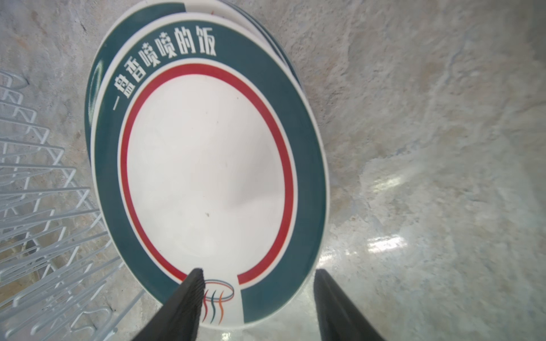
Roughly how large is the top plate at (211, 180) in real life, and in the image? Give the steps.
Actual span ≈ 17.7 cm
Edge pixels: (158, 19), (260, 319)
Apparent span = √((260 - 158)² + (319 - 19)²) = 317 px
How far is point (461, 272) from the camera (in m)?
0.115
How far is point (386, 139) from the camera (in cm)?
11.5
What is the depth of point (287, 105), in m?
0.091
